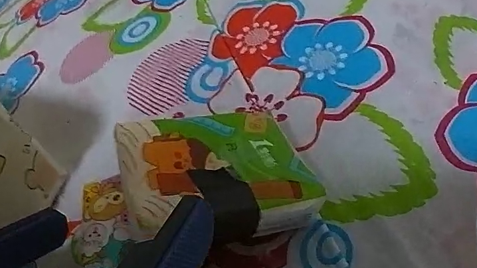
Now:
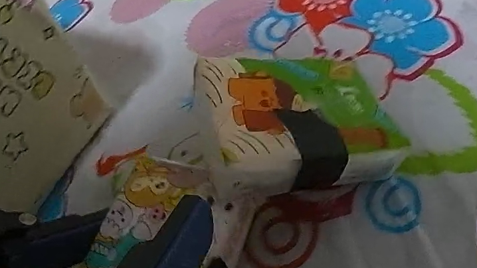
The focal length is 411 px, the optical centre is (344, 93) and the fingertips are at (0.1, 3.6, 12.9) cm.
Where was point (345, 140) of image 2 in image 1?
[256, 196]
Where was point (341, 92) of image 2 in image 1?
[254, 146]
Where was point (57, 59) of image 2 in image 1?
[4, 139]
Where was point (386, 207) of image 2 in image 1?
[320, 256]
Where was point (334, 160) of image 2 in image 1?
[248, 216]
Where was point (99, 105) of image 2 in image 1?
[53, 174]
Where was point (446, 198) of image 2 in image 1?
[377, 242]
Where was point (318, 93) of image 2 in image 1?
[232, 149]
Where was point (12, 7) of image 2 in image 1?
out of view
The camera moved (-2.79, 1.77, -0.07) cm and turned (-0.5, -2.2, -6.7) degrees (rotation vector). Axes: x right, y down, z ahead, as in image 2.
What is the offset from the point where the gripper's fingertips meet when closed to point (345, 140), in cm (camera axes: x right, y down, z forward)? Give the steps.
Same point in image 1: (256, 196)
Lens distortion: small
Corrected for the turn = (256, 196) rotated by (0.5, 2.2, 6.7) degrees = (261, 181)
Shift in x = 261 − 345 = -84 px
Pixels from centre = 261 − 344 = -83 px
Depth = (focal length × move right − pixels from centre × move ahead) / shift = (411 × (-2.79) − (-83) × (-0.07)) / (-84) = (-1146.69 − 5.81) / (-84) = -1152.5 / (-84) = 13.7 cm
Right of the camera = (x − centre x) × depth / focal length = (345 − 344) × 13.7 / 411 = 0.0 cm
Down from the camera = (y − centre y) × depth / focal length = (140 − 93) × 13.7 / 411 = 1.6 cm
From the fingertips = (right, down, depth) − fingertips = (0.0, 1.6, 13.7) − (0.1, 3.6, 12.9) = (-0.1, -2.0, 0.8) cm
Between the fingers? maybe
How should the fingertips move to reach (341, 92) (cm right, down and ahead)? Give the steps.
Same point in image 1: (254, 146)
Lens distortion: small
Corrected for the turn = (254, 146) rotated by (0.5, 2.2, 6.7) degrees = (265, 132)
Shift in x = 265 − 341 = -76 px
Pixels from centre = 265 − 344 = -79 px
Depth = (focal length × move right − pixels from centre × move ahead) / shift = (411 × (-2.79) − (-79) × (-0.07)) / (-76) = (-1146.69 − 5.53) / (-76) = -1152.22 / (-76) = 15.2 cm
Right of the camera = (x − centre x) × depth / focal length = (341 − 344) × 15.2 / 411 = -0.1 cm
Down from the camera = (y − centre y) × depth / focal length = (92 − 93) × 15.2 / 411 = 0.0 cm
From the fingertips = (right, down, depth) − fingertips = (-0.1, 0.0, 15.2) − (0.1, 3.6, 12.9) = (-0.2, -3.6, 2.3) cm
Between the fingers? no
